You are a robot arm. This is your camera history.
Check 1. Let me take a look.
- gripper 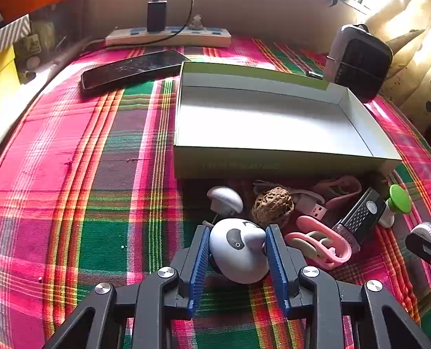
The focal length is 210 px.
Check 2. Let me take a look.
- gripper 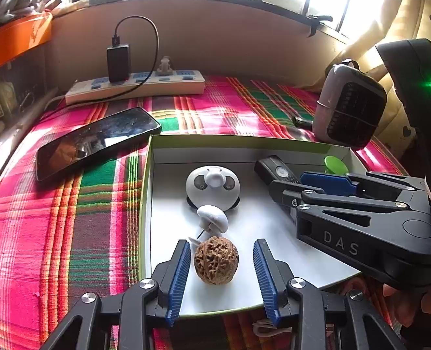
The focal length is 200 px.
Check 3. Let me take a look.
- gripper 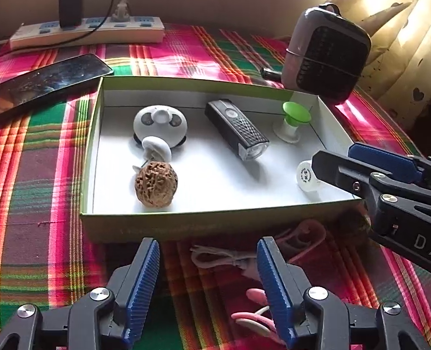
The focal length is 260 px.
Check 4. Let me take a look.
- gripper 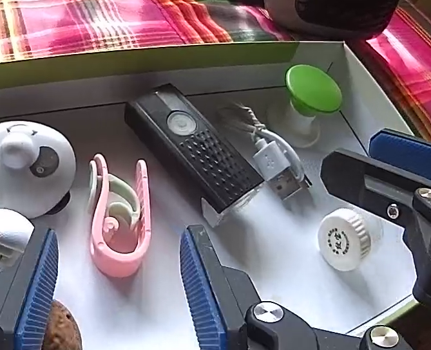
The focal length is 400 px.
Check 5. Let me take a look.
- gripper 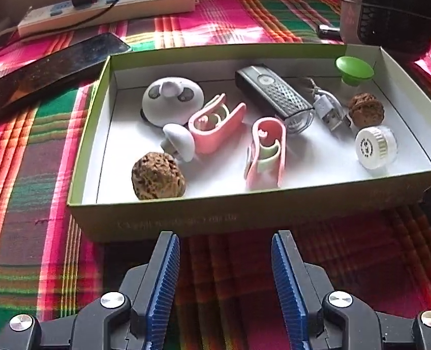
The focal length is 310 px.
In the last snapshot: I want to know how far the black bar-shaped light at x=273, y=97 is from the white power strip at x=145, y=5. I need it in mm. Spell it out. two hundred sixty-two millimetres
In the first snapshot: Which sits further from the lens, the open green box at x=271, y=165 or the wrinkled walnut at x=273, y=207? the open green box
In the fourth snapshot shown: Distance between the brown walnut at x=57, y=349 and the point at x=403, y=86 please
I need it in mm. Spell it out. two hundred ninety-seven millimetres
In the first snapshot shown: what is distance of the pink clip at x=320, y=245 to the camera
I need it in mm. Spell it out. one hundred twenty-three millimetres
